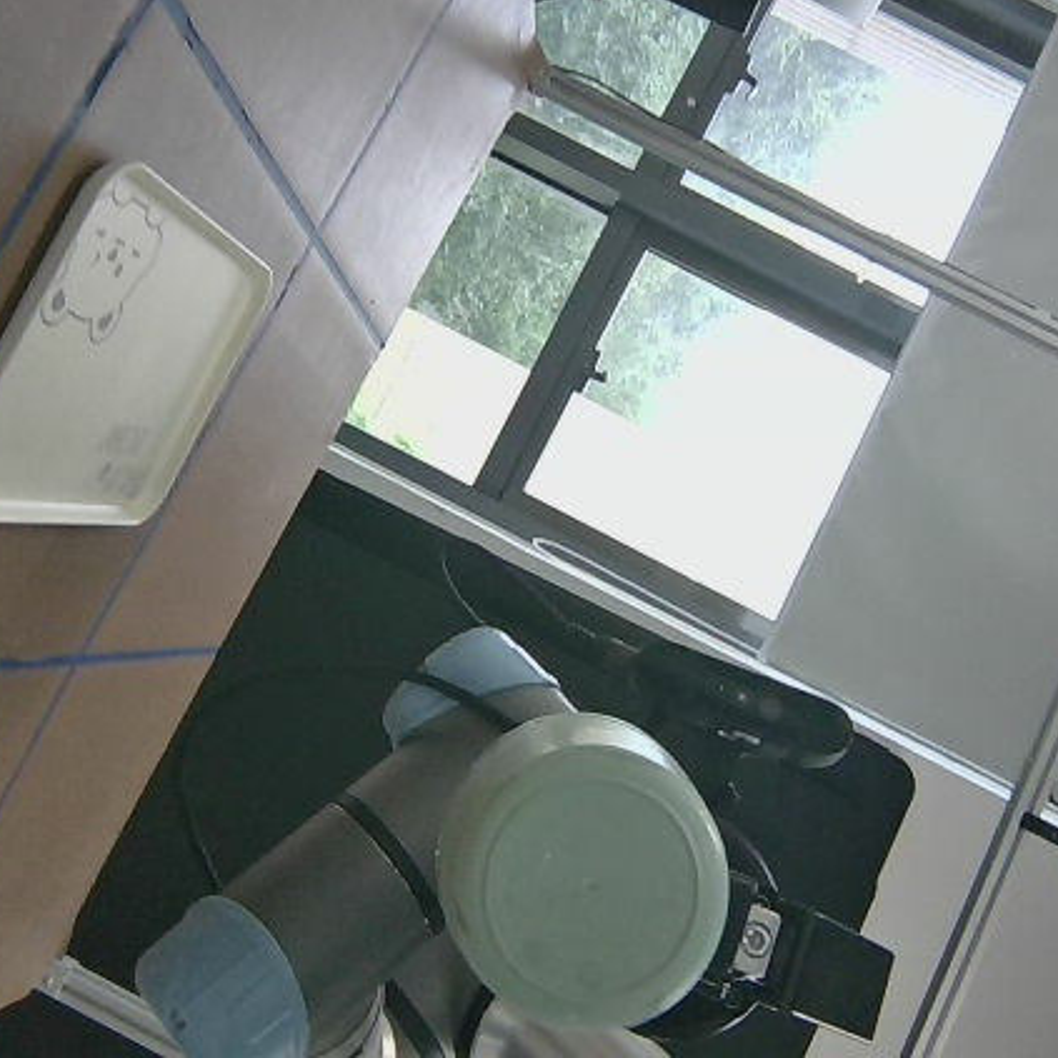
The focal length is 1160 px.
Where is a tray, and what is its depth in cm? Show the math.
Position in the image: (133, 326)
Opposite edges: (27, 521), (195, 209)
Apparent span = √((195 - 27)² + (521 - 209)²) = 354 px
True span ≈ 22.5 cm
Depth = focal length · true span / apparent span = 1160 · 22.5 / 354 = 73.7 cm
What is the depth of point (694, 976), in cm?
43.6
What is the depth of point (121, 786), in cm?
121.9
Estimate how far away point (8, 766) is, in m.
0.913
